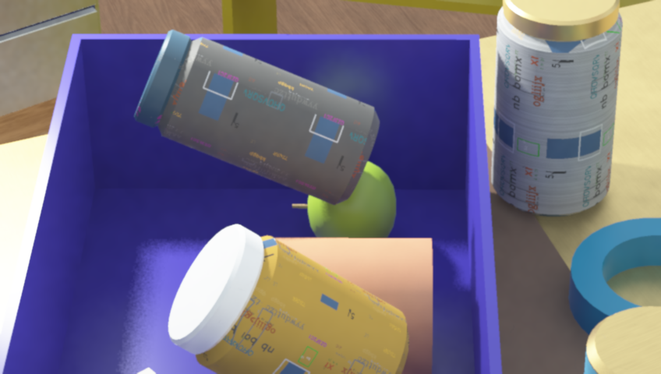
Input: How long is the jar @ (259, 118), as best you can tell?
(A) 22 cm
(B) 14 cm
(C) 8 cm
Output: B
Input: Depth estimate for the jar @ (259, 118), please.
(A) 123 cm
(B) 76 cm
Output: A
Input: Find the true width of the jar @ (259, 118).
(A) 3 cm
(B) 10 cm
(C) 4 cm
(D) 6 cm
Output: D
